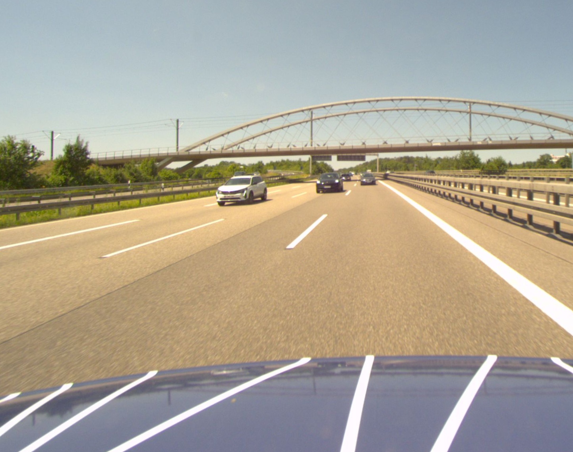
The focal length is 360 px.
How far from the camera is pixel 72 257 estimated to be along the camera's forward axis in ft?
31.6

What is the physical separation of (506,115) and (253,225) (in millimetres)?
65217

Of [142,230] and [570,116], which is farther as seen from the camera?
[570,116]

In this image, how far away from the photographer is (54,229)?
15871 millimetres

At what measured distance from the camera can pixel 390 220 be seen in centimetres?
1154

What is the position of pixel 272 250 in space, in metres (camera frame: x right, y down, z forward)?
(-0.21, 0.52, 8.38)

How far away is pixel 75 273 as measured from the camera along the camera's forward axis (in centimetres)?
800

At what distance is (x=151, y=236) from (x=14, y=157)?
3503 cm

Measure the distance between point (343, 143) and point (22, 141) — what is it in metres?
41.2

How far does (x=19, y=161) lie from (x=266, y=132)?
147 feet

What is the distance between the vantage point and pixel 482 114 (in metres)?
60.6

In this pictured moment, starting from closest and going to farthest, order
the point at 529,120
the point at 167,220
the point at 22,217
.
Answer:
the point at 167,220 → the point at 22,217 → the point at 529,120

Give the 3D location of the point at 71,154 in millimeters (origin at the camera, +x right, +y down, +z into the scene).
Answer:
(-23594, -8532, 47441)

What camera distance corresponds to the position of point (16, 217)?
58.9ft

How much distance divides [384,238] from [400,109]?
65532mm

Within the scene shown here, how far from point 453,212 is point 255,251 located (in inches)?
311

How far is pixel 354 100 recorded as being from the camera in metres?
60.1

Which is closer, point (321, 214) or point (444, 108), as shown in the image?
point (321, 214)

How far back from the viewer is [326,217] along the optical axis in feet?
43.9

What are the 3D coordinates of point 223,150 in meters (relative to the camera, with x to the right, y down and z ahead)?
(-10.97, -14.21, 70.42)

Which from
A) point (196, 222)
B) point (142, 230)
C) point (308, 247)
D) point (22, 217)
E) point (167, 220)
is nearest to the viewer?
point (308, 247)

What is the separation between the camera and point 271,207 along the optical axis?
19098 mm

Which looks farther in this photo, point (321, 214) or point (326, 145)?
point (326, 145)
